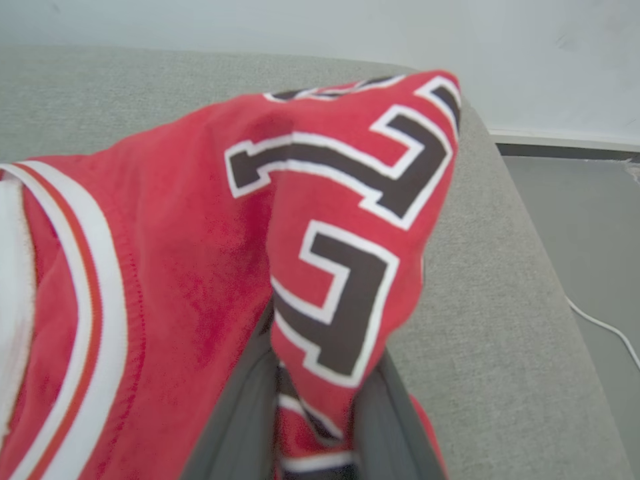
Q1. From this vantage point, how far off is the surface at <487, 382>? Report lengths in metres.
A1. 0.184 m

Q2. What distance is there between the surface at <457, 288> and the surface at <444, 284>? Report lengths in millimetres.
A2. 9 mm

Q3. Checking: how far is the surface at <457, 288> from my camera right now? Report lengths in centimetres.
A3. 20.8 cm

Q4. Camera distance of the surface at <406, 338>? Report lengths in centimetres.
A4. 18.6 cm

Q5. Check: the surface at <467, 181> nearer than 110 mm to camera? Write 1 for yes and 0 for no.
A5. 0

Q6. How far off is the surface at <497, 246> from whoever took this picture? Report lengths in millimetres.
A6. 229 mm

